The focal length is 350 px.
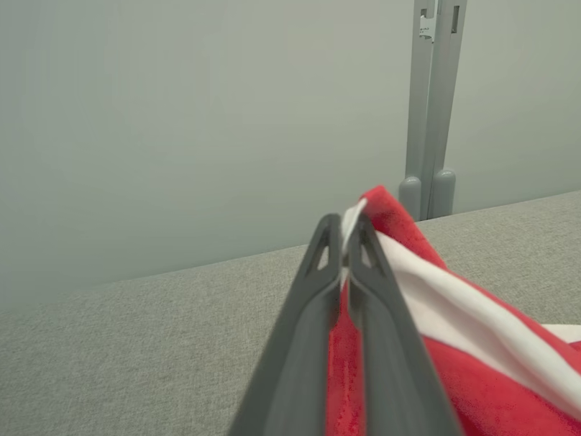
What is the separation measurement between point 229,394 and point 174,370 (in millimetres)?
42

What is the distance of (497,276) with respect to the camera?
249 mm

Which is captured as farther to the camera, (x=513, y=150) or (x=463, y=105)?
(x=513, y=150)

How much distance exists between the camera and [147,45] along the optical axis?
43.9 centimetres

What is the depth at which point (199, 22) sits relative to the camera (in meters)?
0.429

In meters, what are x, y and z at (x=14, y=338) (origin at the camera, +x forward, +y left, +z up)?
(0.276, 0.200, -0.088)

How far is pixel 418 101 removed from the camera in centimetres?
51.2

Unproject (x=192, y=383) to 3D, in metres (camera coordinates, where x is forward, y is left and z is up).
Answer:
(0.218, 0.057, -0.098)

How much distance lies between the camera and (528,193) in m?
0.633

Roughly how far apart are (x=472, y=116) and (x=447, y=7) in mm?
173

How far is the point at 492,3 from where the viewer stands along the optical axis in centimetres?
43.6

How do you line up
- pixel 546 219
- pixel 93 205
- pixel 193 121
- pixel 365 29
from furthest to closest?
pixel 93 205 > pixel 193 121 > pixel 365 29 > pixel 546 219

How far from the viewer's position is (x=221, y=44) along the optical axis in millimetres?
445

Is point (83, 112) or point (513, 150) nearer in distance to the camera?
point (83, 112)

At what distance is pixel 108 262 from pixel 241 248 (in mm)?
218

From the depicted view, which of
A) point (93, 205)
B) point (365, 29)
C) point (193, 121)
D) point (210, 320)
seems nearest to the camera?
point (210, 320)

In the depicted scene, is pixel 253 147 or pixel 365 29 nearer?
pixel 365 29

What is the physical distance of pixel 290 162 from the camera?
548 mm

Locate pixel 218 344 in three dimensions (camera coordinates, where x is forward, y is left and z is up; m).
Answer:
(0.239, 0.046, -0.082)

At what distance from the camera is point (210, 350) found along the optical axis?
236 millimetres

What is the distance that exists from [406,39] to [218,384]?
0.467 metres

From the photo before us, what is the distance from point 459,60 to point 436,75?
4.0 centimetres

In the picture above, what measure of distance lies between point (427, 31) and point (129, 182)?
47.7 centimetres
